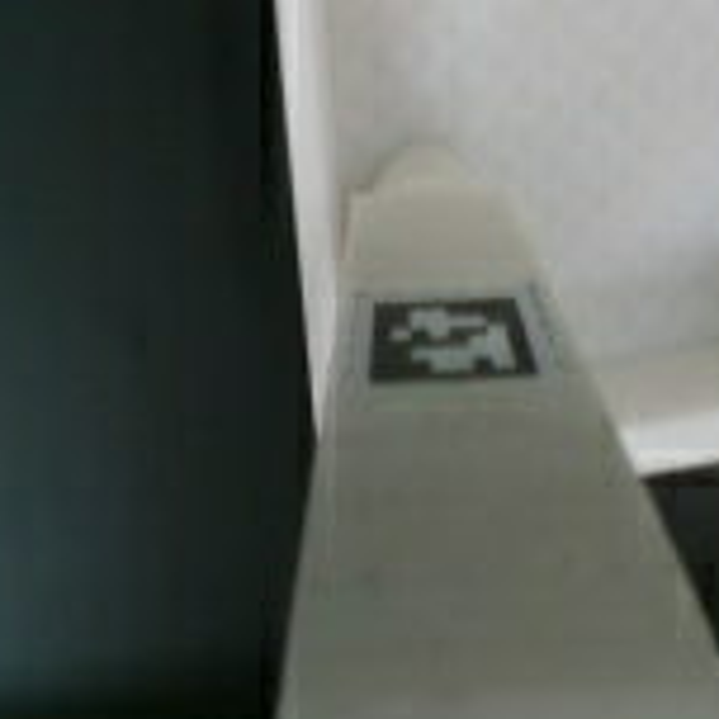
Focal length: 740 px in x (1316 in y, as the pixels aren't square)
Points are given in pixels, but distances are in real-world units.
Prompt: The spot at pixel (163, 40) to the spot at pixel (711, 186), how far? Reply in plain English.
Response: It's about 5.1 inches.

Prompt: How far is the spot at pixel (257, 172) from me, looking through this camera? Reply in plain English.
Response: 7.1 inches from the camera.

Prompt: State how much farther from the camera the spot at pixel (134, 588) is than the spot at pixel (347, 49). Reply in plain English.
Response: Something like 1.1 inches.

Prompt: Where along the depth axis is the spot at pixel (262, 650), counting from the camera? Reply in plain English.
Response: It's about 7.9 inches away.

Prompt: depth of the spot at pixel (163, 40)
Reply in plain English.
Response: Somewhere near 7.0 inches.

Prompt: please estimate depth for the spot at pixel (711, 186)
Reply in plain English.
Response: Around 6.8 inches.

